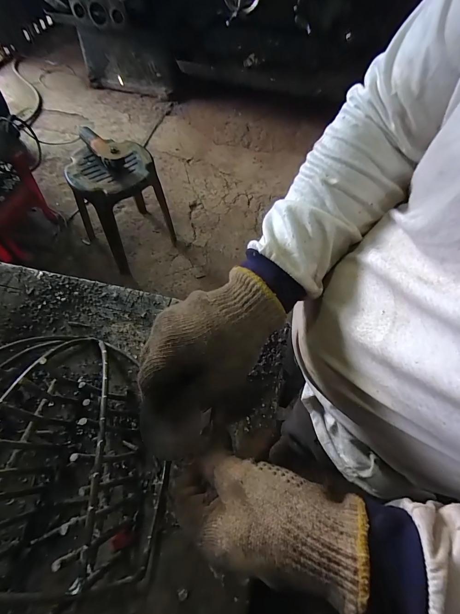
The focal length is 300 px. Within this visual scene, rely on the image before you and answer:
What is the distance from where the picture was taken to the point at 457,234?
7.14 inches

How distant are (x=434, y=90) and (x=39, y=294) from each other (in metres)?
0.42

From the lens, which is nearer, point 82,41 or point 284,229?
point 284,229

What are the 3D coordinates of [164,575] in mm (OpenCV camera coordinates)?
(-53, 218, 246)

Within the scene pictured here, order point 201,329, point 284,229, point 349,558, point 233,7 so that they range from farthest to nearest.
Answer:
1. point 233,7
2. point 284,229
3. point 201,329
4. point 349,558

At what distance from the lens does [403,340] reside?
20.5 centimetres

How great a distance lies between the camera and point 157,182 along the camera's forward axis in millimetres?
1195

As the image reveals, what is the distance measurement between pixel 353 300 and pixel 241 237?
1.36m

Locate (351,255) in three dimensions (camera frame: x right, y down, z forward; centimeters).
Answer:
(11.3, -4.8, 28.3)

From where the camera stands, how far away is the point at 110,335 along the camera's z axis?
1.121 feet

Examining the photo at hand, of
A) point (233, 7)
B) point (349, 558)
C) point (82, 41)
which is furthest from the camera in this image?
point (82, 41)

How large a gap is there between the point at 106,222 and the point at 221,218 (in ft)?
2.06

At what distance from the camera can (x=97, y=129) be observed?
183.0 cm

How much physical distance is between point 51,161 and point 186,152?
75.5 centimetres

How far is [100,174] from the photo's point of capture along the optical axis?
1.11 metres

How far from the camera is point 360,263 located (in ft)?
0.86

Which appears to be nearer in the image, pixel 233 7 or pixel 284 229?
pixel 284 229

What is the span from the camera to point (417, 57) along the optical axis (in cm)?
21.4

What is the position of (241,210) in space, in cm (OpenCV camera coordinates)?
(6.4, -52.2, 163.9)

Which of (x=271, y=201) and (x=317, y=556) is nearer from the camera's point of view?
(x=317, y=556)

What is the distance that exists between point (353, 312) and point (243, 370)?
104 millimetres

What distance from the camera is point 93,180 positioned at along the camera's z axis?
110.2 cm

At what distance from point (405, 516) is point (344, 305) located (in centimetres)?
15.6
